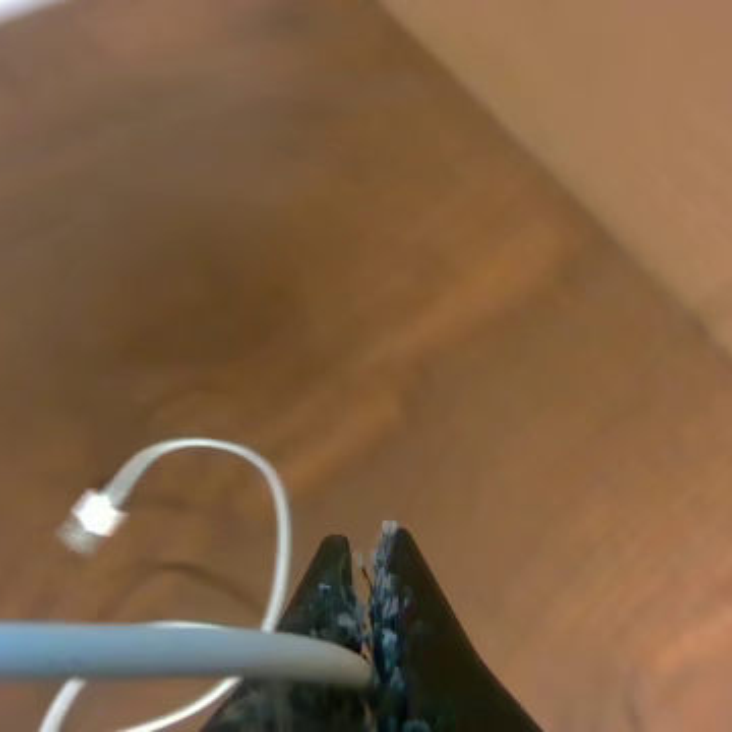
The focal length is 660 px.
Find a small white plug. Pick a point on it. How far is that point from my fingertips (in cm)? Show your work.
Where the fingertips would meet: at (350, 605), depth ~ 9.5 cm
Small white plug: at (94, 519), depth ~ 29.7 cm
Forward = object depth - fingertip depth = 29.7 - 9.5 = 20.2 cm
Right of the fingertips ~ -11.6 cm
Down from the fingertips ~ 3.6 cm
Distance = sqrt(forward**2 + right**2 + down**2) = sqrt(20.2**2 + (-11.6)**2 + 3.6**2) = 23.6 cm
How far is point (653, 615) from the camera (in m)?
0.310
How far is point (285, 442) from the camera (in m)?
0.323
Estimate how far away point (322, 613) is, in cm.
7.1
